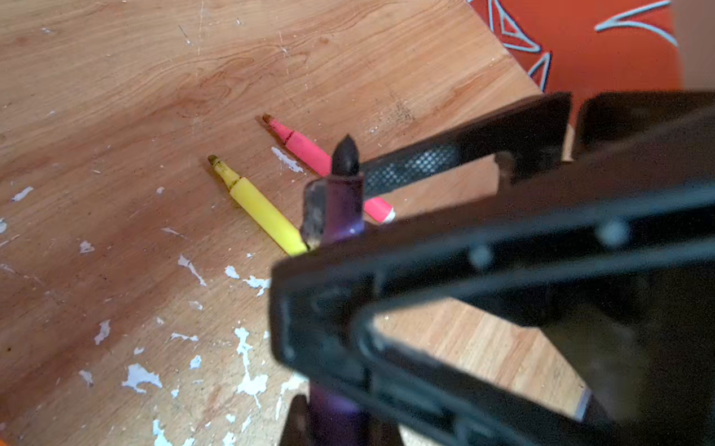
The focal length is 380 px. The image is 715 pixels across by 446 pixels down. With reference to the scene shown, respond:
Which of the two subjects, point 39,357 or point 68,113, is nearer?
point 39,357

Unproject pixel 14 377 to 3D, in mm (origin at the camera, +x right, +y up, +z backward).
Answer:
(-161, -67, -172)

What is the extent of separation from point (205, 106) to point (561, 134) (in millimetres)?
235

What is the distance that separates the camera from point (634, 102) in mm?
93

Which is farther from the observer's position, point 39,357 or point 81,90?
point 81,90

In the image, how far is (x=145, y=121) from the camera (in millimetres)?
241

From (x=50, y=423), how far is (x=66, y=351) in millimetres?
30

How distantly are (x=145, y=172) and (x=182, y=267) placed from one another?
0.062 meters

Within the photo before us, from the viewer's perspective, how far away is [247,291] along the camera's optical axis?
0.238m

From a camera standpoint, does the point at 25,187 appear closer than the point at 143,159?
Yes

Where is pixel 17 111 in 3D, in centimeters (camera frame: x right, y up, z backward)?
(-20.0, 6.2, -20.7)

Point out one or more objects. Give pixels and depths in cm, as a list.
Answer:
- pink-red pen (310, 153): 28.3 cm
- yellow pen (260, 212): 24.7 cm

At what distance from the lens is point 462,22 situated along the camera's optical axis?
1.567 feet

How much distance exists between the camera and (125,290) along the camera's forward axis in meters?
0.205

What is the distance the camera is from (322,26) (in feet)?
1.162

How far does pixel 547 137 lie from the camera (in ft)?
0.376

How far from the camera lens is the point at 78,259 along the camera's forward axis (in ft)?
0.653

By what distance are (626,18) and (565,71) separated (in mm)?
88
